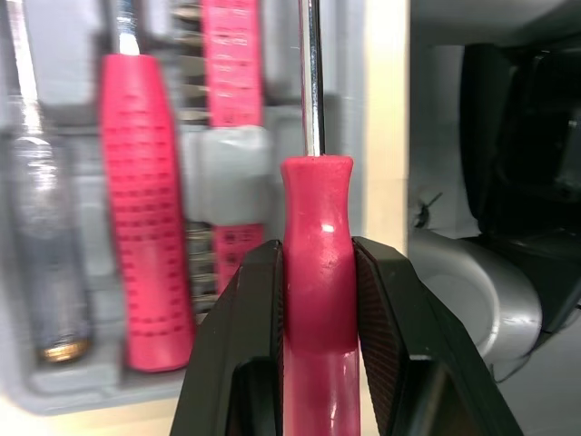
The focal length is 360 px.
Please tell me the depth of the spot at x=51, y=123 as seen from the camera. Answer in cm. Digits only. 12.1
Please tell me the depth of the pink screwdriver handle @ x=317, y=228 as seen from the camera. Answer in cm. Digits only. 8.7
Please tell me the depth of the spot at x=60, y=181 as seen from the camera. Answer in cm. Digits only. 12.6
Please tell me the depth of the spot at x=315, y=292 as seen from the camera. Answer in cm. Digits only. 8.5
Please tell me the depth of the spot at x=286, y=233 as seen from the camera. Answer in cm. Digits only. 9.2
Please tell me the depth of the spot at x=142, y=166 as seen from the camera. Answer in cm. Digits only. 12.3
